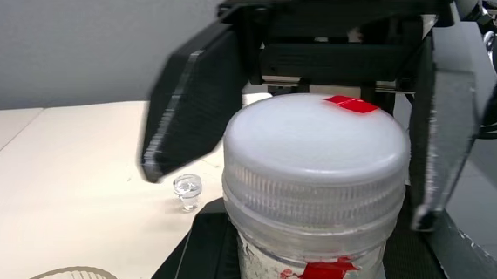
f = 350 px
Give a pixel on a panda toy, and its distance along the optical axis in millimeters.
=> Can't see any panda toy
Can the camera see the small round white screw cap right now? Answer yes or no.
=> Yes
